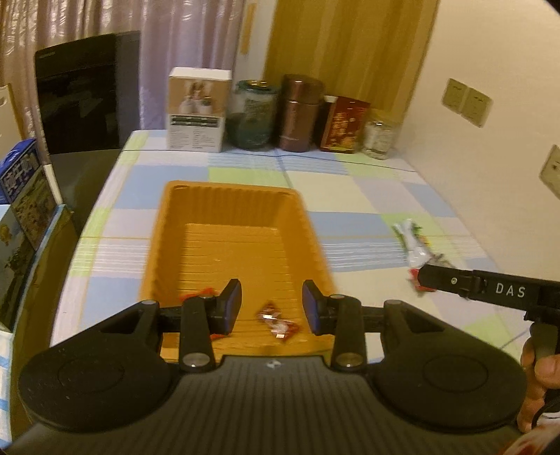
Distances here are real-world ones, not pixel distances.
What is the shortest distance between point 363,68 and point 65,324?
890mm

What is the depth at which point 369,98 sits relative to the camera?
72.0cm

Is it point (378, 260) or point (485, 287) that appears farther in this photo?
point (378, 260)

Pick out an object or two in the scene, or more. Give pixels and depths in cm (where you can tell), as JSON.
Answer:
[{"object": "brown canister", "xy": [299, 111], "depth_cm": 61.3}, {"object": "small jar", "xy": [378, 139], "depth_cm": 71.3}, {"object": "dark red candy", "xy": [278, 323], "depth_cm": 29.6}, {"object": "orange tray", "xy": [168, 224], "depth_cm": 33.0}, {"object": "glass jar", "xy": [254, 116]}, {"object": "white box", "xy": [198, 109], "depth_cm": 52.2}]

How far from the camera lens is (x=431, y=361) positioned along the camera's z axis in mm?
52

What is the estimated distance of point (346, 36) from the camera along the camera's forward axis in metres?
0.57

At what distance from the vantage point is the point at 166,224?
12.71 inches

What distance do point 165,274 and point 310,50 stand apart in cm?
64.6

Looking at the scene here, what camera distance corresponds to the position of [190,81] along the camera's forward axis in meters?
0.48

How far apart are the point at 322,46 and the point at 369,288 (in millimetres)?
615

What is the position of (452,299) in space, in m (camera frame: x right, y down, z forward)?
(0.327, 0.142, 0.377)

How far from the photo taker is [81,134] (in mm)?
643

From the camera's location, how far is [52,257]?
642 millimetres

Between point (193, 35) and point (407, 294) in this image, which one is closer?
point (407, 294)

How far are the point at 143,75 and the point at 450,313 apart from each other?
1671 millimetres

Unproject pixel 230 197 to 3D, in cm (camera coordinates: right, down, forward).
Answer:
(-6.5, -3.7, 40.6)

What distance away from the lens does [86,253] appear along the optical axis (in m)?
0.32

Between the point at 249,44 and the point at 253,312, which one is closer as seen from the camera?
the point at 253,312
